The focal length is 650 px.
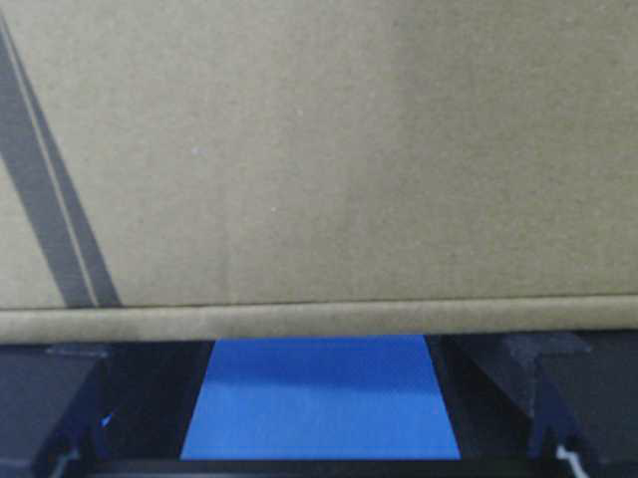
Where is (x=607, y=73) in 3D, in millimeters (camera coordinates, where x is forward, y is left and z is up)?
(80, -36, 22)

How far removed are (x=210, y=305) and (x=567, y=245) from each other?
0.051 m

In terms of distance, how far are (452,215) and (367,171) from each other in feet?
0.044

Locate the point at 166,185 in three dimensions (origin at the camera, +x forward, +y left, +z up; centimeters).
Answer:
(8.6, 2.0, 0.8)

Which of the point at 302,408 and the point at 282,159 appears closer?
the point at 282,159

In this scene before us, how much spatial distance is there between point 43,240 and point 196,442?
0.163 metres

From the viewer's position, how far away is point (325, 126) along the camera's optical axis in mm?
82

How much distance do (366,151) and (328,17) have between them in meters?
0.017

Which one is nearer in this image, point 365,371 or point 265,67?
point 265,67

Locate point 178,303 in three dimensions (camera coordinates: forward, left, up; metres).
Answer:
(0.094, 0.020, -0.008)

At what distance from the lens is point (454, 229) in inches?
3.50

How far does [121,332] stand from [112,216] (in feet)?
0.057

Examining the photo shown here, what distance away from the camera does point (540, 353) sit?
9.1 centimetres

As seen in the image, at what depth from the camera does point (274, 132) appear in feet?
0.271

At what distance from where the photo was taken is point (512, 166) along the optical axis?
3.34 inches

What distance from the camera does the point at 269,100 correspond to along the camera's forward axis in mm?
81

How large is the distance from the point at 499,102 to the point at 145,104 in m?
0.044

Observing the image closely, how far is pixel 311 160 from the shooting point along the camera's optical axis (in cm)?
8.4

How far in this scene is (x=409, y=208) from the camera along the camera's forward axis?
87mm

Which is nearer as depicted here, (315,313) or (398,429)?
(315,313)

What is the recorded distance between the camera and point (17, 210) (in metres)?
0.088
